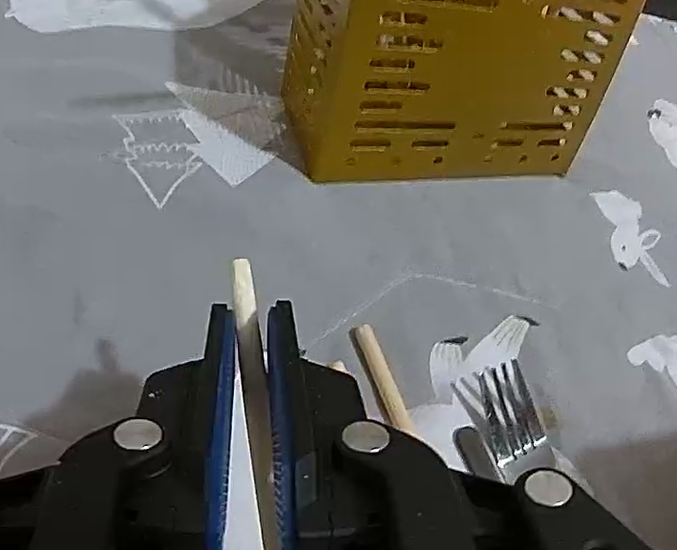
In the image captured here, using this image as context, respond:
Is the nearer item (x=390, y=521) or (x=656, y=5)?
(x=390, y=521)

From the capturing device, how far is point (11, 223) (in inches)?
8.25

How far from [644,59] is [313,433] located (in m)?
0.481

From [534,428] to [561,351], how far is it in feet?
0.132

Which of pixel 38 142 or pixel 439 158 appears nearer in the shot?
pixel 38 142

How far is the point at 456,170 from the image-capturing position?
284 millimetres

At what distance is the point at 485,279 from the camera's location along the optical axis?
9.78 inches

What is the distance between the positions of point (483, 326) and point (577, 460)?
6.7cm

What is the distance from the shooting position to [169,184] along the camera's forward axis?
0.794 ft

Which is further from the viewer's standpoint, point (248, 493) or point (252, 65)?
point (252, 65)

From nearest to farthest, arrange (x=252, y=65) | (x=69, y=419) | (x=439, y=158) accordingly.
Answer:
(x=69, y=419), (x=439, y=158), (x=252, y=65)

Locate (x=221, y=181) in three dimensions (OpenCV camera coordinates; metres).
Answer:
(-0.051, -0.040, 0.250)

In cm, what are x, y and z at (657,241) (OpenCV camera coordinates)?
(17.6, -1.2, 29.0)

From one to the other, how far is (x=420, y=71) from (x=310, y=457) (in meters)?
0.191

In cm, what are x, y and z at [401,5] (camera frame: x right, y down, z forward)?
(2.6, -9.9, 20.4)

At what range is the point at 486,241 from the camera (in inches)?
10.39

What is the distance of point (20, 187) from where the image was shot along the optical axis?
0.221 metres

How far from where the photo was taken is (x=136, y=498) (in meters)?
0.068

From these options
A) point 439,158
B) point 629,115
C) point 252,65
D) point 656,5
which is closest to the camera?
point 439,158

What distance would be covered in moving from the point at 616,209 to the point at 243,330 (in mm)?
251

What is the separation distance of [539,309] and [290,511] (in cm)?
19.7

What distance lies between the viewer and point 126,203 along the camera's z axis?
230mm

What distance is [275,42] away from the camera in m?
0.321
